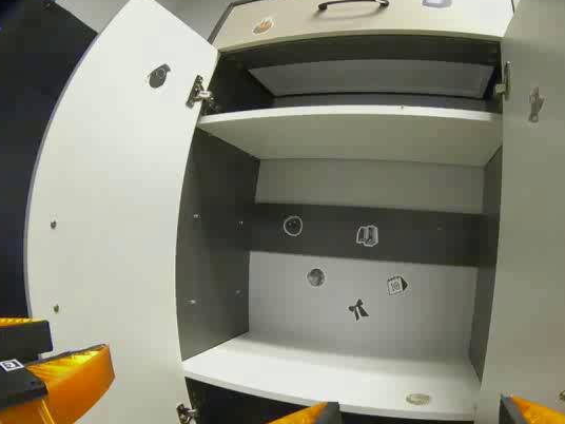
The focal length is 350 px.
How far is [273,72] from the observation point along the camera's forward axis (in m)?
0.642

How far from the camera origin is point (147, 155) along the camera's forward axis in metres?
0.453

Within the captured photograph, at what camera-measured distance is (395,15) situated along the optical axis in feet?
1.394

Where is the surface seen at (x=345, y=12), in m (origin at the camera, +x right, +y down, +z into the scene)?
(0.060, -0.367, 0.457)

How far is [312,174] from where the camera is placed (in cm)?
76.6

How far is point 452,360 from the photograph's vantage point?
21.91 inches

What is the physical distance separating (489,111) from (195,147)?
54.8cm

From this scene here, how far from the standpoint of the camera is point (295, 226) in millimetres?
763

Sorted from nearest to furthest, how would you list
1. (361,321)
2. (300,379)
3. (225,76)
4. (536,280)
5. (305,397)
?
(536,280) < (305,397) < (300,379) < (225,76) < (361,321)

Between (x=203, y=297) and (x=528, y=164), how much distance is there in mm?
575

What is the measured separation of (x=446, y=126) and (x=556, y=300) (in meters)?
0.347

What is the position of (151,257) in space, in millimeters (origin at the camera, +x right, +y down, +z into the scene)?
(-201, 67, 477)

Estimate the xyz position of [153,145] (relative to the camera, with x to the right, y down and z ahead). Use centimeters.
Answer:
(-19.5, -11.0, 46.1)

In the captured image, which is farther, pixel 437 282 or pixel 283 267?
pixel 283 267

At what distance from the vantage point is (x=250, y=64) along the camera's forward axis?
604mm

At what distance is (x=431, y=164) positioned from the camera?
662 mm

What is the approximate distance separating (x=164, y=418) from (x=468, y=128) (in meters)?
0.698

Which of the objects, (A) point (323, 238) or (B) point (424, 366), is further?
(A) point (323, 238)

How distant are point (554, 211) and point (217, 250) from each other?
0.581 meters

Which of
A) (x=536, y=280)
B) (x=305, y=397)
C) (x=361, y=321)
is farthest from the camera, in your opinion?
(x=361, y=321)

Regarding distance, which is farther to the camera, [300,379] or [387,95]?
[387,95]

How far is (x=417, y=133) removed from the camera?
49.4 cm

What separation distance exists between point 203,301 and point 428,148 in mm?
520
